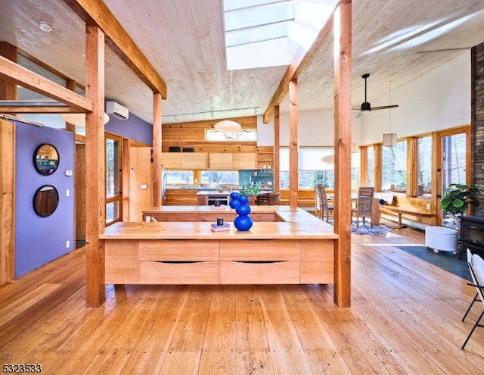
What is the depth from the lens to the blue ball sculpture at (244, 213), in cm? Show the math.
Opposite edges: (243, 195), (243, 231)
Actual size across the view ≈ 37.5 cm
Size in the image = 231 − 195 = 36 px
Focal length ≈ 260 px
Distance from the camera = focal length × actual size ÷ size in the image = 260 × 37.5 ÷ 36 = 270.8 cm
